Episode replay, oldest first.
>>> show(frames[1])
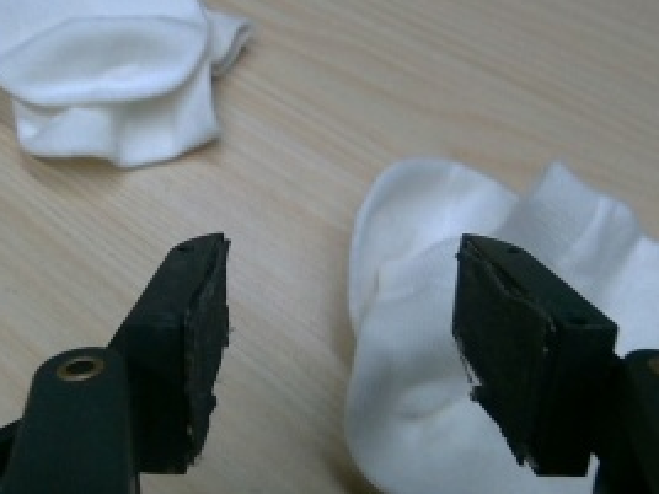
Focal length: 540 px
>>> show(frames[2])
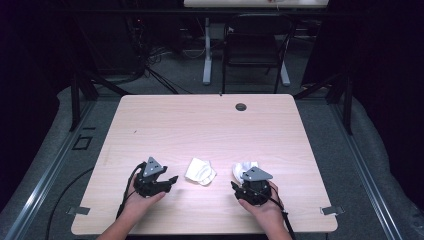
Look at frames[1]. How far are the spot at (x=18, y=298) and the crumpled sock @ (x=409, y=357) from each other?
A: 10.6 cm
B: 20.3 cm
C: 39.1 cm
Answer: A
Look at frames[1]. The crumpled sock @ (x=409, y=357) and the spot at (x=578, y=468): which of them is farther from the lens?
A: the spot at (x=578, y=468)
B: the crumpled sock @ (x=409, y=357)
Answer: B
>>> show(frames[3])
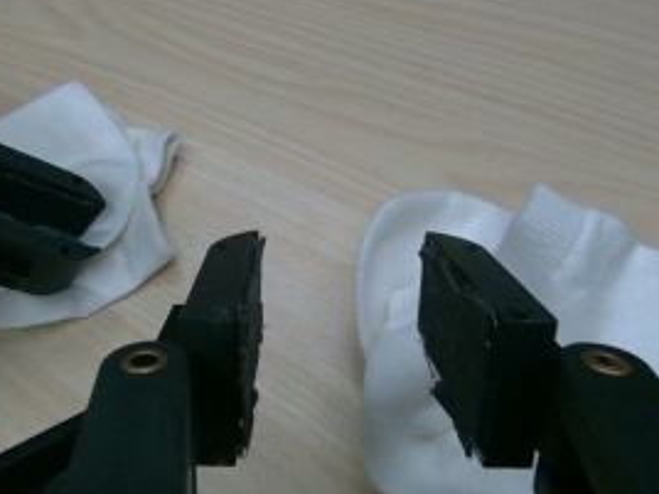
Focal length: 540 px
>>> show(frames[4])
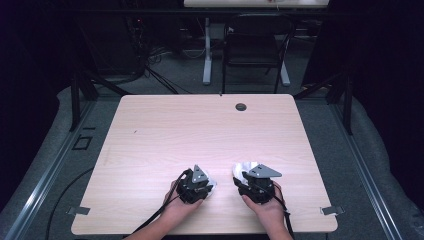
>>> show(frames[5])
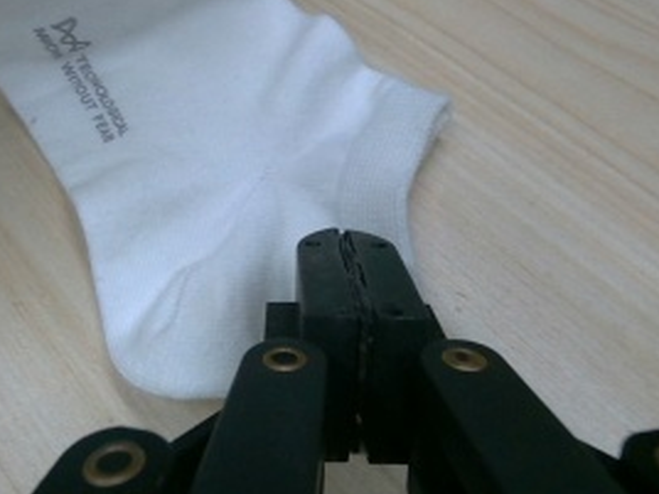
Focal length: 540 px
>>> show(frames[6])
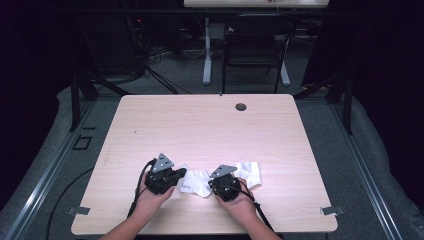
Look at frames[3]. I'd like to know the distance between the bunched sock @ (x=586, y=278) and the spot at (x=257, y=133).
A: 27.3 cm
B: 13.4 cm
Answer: B
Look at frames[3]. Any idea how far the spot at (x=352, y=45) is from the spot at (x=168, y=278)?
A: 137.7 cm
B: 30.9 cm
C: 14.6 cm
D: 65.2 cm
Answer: C
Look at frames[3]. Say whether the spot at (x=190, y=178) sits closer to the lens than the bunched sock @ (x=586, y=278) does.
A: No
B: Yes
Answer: A
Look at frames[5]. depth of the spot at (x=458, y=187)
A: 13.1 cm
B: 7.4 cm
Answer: A
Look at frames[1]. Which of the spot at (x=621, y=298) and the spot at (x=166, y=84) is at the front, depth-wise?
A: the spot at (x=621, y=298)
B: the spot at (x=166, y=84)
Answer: A
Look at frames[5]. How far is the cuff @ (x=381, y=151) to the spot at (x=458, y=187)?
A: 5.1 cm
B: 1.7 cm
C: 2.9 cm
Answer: C
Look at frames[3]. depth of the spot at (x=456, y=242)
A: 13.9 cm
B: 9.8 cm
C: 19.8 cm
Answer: B
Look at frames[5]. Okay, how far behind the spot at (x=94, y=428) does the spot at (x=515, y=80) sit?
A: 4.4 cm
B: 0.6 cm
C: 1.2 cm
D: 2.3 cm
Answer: A
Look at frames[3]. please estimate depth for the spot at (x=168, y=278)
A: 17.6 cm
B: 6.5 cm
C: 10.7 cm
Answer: A
